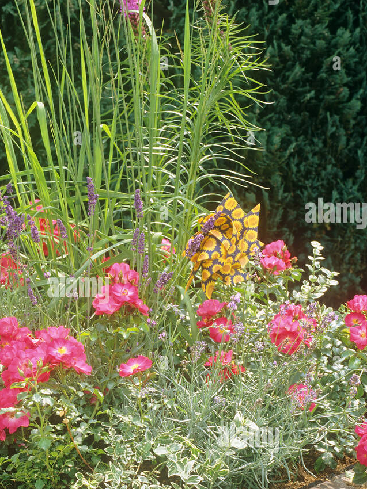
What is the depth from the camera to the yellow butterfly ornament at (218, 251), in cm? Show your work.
Opposite edges: (229, 192), (186, 289)
Actual size across the line of sight ≈ 33.4 cm
Size in pixels = √((229 - 186)² + (289 - 192)²) = 106 px
Focal length ≈ 770 px
Distance from the camera = focal length × actual size / size in pixels = 770 × 33.4 / 106 = 242.6 cm
